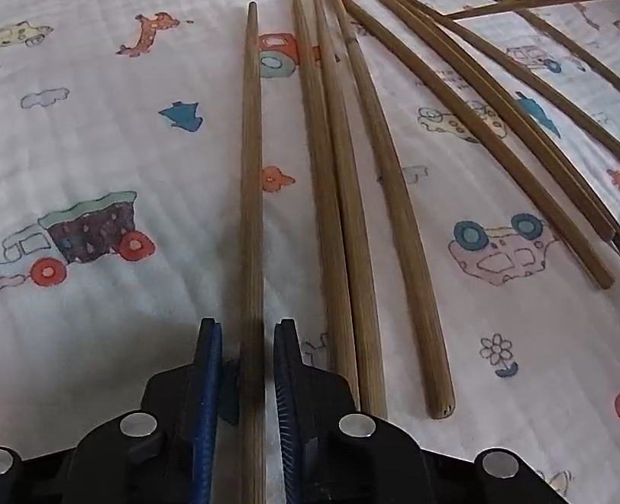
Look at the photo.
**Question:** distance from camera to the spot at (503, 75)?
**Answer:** around 233 mm

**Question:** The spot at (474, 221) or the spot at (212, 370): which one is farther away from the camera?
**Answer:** the spot at (474, 221)

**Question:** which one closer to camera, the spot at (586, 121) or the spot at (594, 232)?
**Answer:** the spot at (594, 232)

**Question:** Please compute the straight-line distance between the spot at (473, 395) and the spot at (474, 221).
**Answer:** around 67 mm

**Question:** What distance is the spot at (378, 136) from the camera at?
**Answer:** around 181 mm

